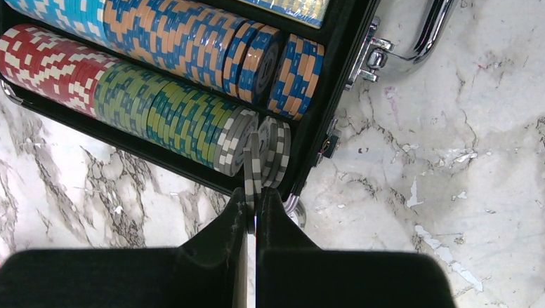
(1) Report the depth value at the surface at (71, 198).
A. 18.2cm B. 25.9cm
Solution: B. 25.9cm
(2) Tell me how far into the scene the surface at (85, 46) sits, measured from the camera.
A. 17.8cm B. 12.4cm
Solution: A. 17.8cm
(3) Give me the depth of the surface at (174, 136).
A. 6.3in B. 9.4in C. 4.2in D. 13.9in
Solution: A. 6.3in
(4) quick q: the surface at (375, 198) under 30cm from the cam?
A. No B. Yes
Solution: B. Yes
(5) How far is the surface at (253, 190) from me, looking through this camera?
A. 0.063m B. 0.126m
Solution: B. 0.126m
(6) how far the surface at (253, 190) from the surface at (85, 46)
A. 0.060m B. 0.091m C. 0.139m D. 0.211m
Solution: C. 0.139m
